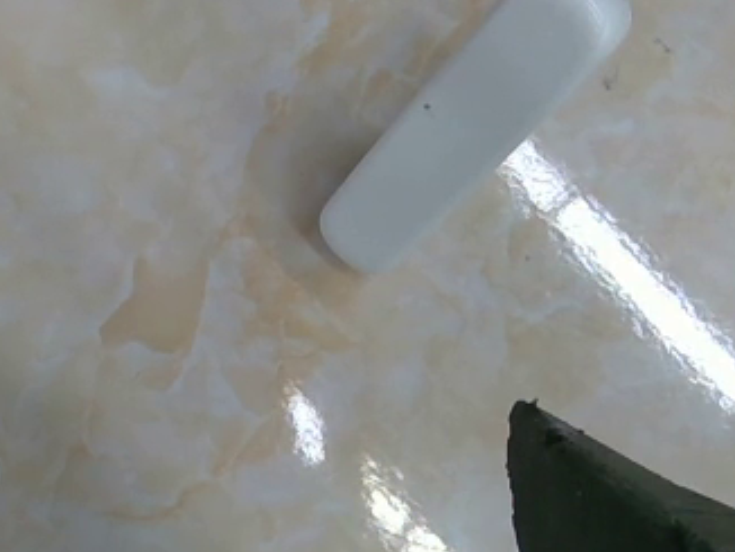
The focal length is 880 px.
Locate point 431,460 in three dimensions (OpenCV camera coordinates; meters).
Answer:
(0.020, 0.061, 0.292)

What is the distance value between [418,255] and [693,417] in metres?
0.10

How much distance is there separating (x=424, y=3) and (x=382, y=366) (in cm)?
12.4

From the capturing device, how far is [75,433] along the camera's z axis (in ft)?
0.91

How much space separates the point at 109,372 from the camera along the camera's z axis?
0.28m

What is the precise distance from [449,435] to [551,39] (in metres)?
0.14

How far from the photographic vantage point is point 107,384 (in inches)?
10.99

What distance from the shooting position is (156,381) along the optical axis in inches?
11.09

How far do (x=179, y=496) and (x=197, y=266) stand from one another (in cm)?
7.6

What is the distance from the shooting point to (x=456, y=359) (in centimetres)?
29.7

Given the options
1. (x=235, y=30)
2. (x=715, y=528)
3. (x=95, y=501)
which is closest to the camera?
(x=715, y=528)

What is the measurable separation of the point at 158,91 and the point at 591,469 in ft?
0.73

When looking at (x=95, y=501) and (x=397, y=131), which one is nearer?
(x=397, y=131)

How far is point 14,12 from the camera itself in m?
0.29

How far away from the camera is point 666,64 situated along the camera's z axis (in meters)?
0.32

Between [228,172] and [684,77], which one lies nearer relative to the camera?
[228,172]

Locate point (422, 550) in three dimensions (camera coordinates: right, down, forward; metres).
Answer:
(0.017, 0.090, 0.288)

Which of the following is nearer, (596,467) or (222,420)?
(596,467)

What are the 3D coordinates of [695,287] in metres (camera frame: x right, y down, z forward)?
(0.108, 0.004, 0.311)

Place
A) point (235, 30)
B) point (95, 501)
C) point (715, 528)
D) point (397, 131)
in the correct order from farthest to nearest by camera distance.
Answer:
point (235, 30) > point (95, 501) > point (397, 131) > point (715, 528)

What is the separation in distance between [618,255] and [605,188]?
2.3 centimetres

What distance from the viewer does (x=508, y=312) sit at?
0.988ft

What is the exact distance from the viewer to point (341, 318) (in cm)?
29.3
